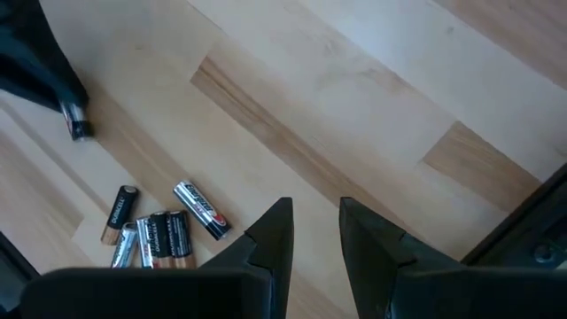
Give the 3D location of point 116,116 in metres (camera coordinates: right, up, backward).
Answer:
(-0.136, 0.037, -0.229)

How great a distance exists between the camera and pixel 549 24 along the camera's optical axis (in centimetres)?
15.4

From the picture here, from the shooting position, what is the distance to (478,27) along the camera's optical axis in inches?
6.38

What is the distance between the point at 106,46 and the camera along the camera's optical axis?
0.226 m

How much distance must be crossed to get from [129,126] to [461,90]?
233mm

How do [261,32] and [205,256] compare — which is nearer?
[261,32]

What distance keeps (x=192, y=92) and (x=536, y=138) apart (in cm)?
21.7

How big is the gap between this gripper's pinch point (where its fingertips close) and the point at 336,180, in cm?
8.3

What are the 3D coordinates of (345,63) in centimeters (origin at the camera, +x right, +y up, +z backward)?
(3.7, 6.3, -18.2)

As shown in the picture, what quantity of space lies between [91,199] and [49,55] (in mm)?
114

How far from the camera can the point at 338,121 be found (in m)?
0.186

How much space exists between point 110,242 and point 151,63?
0.143m

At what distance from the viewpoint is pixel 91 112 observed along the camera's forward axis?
235mm

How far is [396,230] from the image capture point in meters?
0.077

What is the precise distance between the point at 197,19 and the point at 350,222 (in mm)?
187

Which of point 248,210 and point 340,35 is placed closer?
point 340,35

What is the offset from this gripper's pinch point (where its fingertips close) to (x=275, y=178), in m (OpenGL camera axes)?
(-0.019, 0.008, -0.090)

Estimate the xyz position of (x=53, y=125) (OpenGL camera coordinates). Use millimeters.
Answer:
(-200, 32, -246)

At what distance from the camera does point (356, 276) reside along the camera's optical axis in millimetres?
87

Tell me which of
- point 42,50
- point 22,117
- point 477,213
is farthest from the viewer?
point 22,117

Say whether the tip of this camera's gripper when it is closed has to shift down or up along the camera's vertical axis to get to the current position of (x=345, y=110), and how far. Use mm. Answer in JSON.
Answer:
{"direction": "up", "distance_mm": 52}

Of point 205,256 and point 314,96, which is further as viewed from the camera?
point 205,256

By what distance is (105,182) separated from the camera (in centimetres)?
23.6

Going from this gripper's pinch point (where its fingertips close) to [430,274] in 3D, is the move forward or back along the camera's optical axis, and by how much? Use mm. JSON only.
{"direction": "back", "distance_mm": 61}

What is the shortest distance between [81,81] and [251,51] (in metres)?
0.150

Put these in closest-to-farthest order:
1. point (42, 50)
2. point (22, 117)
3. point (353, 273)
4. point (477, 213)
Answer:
point (353, 273)
point (477, 213)
point (42, 50)
point (22, 117)

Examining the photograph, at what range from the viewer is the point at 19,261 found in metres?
0.268
